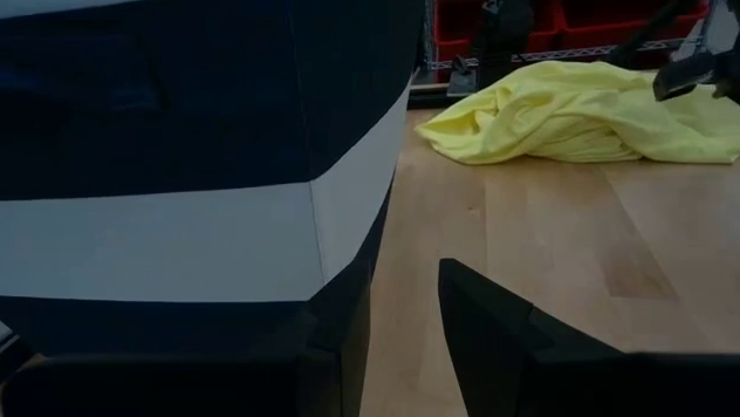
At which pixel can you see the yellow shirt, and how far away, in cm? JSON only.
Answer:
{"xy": [580, 114], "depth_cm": 43.6}

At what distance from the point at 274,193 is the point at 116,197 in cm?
6.9

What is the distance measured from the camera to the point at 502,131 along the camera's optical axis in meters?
0.484

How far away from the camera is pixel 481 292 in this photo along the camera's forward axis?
8.2 cm

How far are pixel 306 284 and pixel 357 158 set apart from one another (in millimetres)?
63

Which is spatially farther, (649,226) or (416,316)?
(649,226)

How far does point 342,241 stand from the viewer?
0.584ft

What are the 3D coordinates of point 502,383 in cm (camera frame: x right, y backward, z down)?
(2.3, -6.6, 3.1)

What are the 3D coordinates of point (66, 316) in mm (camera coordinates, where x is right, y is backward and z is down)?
(-176, -217, 63)

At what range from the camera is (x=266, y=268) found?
17.4 cm

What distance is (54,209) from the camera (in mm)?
166

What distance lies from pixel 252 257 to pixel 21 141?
9.7cm

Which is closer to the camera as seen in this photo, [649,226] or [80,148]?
[80,148]

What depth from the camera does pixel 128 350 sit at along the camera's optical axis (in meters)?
0.234

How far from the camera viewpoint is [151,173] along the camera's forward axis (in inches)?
5.85

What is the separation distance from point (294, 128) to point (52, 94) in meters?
0.084

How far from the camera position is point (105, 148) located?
0.143m

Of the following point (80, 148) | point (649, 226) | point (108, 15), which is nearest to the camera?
point (108, 15)
